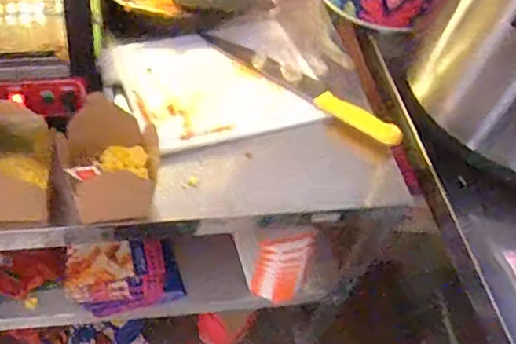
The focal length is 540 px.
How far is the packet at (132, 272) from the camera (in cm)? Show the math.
Edges: (64, 284), (179, 270)
Actual size ≈ 20.3 cm
Apparent size = √((179 - 64)² + (284 - 270)²) = 116 px
Distance = focal length × actual size / apparent size = 540 × 20.3 / 116 = 94.5 cm
